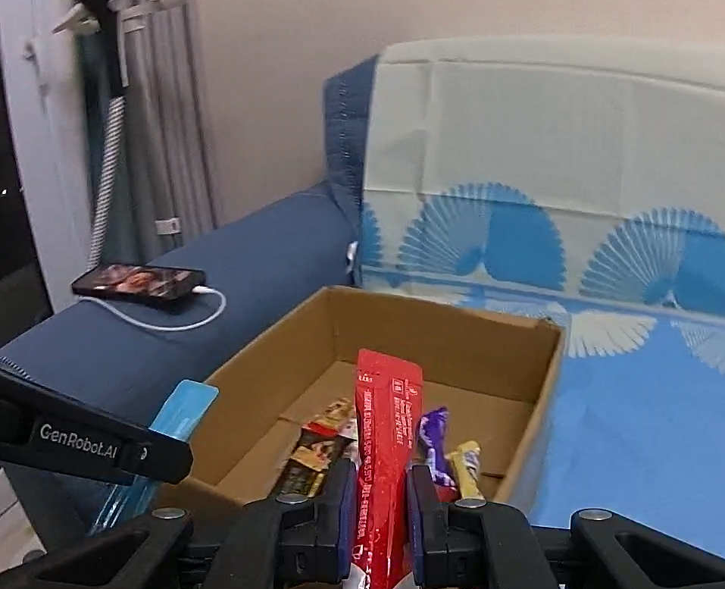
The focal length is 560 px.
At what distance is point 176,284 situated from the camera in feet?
2.03

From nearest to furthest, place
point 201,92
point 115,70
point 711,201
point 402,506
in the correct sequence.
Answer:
point 402,506, point 711,201, point 115,70, point 201,92

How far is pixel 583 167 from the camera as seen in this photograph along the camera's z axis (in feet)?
2.63

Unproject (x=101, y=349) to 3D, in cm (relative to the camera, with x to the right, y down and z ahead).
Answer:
(-26.6, 5.2, 53.3)

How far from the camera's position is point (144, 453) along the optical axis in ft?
0.56

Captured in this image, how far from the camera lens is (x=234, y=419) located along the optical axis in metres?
0.55

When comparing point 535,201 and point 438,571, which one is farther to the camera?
point 535,201

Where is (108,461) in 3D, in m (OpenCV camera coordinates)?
(-0.078, 0.049, 0.155)

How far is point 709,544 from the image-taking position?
0.42 meters

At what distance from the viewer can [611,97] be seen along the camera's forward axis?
29.91 inches

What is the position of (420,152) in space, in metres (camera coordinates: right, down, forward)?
(0.093, -0.231, 0.902)

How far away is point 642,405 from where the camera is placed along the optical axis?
624mm

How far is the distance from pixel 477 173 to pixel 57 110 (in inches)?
37.74

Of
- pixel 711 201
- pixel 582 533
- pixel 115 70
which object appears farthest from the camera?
pixel 115 70

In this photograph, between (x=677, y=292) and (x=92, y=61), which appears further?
(x=92, y=61)

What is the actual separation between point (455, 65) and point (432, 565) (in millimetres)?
885

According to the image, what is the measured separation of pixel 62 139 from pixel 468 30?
3.026ft

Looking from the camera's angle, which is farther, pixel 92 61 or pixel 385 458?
pixel 92 61

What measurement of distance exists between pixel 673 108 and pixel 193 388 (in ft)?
2.57

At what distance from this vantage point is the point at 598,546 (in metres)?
0.07

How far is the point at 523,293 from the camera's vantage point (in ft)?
2.90

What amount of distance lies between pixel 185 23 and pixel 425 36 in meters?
0.56

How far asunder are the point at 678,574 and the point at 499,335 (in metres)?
0.54
